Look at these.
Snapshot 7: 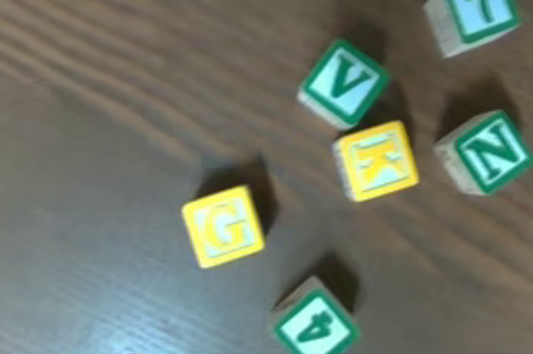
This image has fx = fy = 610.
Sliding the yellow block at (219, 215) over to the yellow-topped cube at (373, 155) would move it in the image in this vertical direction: up.
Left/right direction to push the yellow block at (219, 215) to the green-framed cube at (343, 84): right.
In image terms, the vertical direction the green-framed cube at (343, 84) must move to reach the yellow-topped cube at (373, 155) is down.
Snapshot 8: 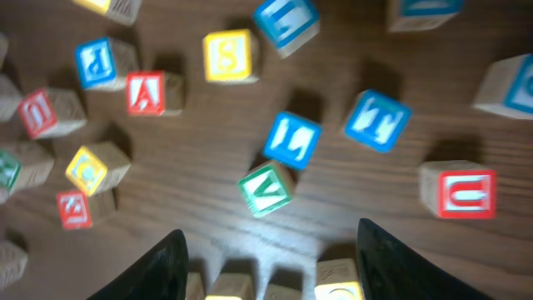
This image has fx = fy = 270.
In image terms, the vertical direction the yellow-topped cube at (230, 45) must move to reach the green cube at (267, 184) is down.
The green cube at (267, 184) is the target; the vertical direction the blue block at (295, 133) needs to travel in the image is down.
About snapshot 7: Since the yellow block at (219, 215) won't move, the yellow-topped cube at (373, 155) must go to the left in the image to meet it.
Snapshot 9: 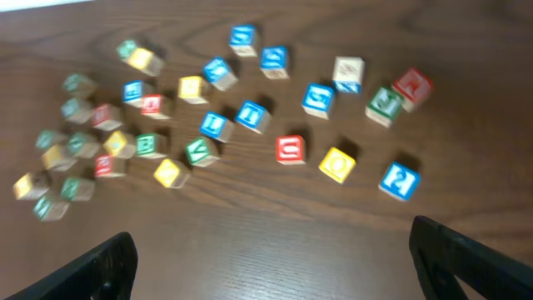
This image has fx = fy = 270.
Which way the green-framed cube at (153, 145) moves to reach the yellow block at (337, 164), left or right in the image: right.
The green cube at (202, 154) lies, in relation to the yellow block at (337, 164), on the left side of it in the image.
